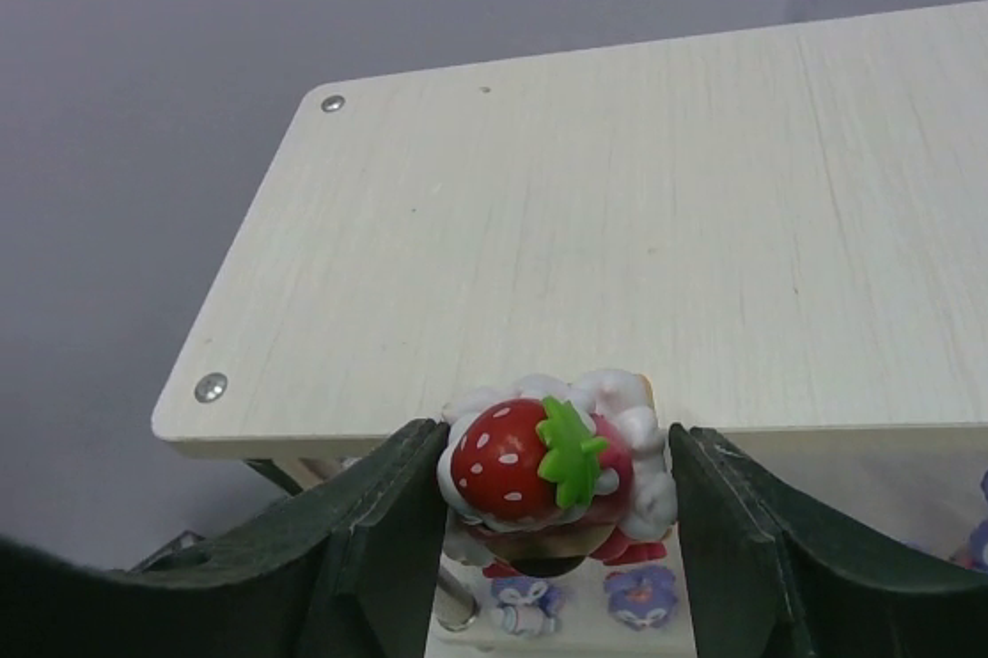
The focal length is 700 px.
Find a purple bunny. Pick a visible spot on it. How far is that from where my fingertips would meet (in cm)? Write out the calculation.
Where the fingertips would meet: at (550, 399), depth ≈ 14.9 cm
Purple bunny: at (641, 596), depth ≈ 39.3 cm
Forward = object depth - fingertip depth = 39.3 - 14.9 = 24.4 cm
Right of the fingertips ≈ 4.6 cm
Down from the fingertips ≈ 14.2 cm
Distance = sqrt(forward^2 + right^2 + down^2) = sqrt(24.4^2 + 4.6^2 + 14.2^2) = 28.6 cm
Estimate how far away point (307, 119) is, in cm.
32.7
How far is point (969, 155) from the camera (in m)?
0.24
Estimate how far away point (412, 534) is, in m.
0.10
